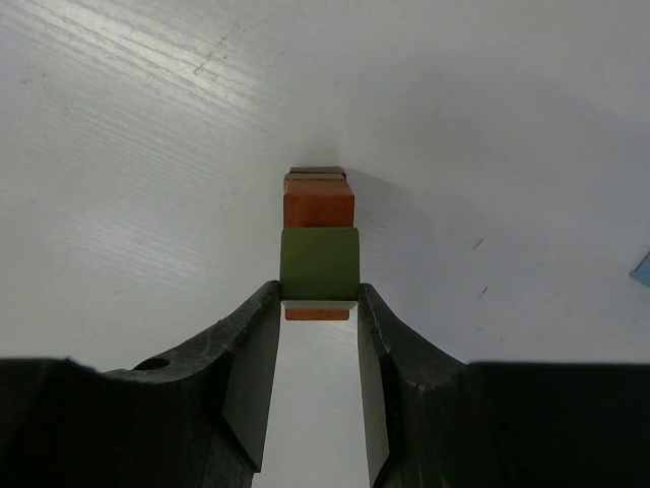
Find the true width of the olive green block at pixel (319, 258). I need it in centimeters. 3.0
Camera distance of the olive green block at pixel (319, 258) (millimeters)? 152
